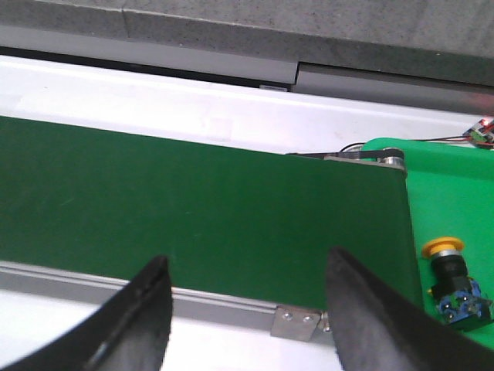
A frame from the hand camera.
[request] Which horizontal and vertical shift centers the end effector on the metal bracket at pixel column 296, row 324? (Unit: cm) Number only. Positive means right and up.
[reply] 3.8, -14.1
[request] how far forward along the gripper's axis is the metal bracket at pixel column 296, row 324 relative to the finger tips
(Unit: cm) Number only.
[reply] 13.9
